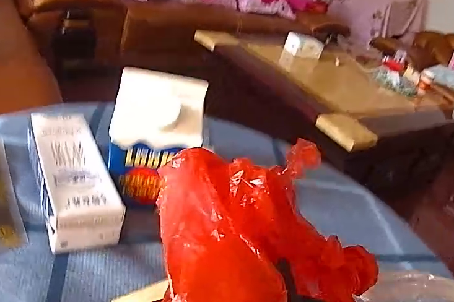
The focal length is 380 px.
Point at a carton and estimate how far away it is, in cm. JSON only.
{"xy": [155, 122], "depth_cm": 28.2}
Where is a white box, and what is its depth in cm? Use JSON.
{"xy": [80, 200], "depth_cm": 25.6}
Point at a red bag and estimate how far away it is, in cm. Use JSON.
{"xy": [231, 220], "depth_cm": 11.1}
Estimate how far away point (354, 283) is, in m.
0.129
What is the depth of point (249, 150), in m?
0.433
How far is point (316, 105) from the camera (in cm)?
111.8
